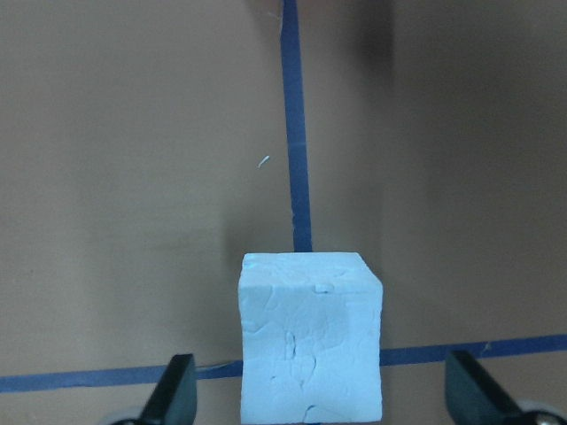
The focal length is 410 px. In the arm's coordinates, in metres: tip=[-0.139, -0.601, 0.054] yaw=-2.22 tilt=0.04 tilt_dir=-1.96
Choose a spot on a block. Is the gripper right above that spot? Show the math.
Block: at (310, 305)
Going straight down, the gripper lands at: (316, 356)
Error right in the picture ≈ -0.002 m
Error up in the picture ≈ 0.021 m
Picture right, in the arm's axes = (cos(yaw), sin(yaw)) = (cos(-2.22), sin(-2.22)) = (-0.605, -0.797)
Picture up, in the arm's axes = (-sin(yaw), cos(yaw)) = (0.797, -0.605)
Move = error right × picture right + error up × picture up = -0.002 × (-0.605, -0.797) + 0.021 × (0.797, -0.605) = (0.018, -0.011) m
Goal = tip + move = (-0.139, -0.601) + (0.018, -0.011) = (-0.121, -0.612) m
Distance to move = √(0.018² + (-0.011)²) = 0.021 m
Lined up (within 0.02 m)? 0.021 ≥ 0.02, so no
